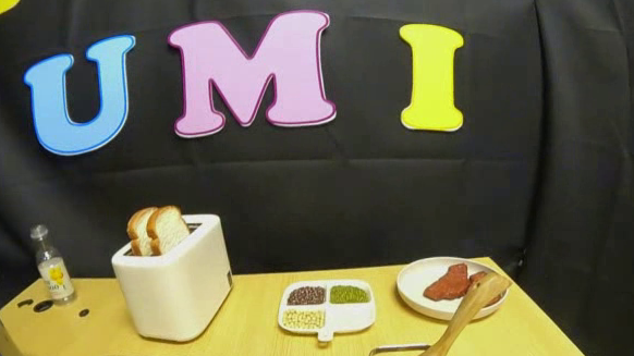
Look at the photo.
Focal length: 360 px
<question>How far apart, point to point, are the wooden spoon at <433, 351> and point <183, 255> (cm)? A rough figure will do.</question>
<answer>37</answer>
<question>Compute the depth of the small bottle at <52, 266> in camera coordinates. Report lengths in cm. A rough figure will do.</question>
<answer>55</answer>
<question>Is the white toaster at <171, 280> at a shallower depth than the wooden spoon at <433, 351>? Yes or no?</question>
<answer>no</answer>
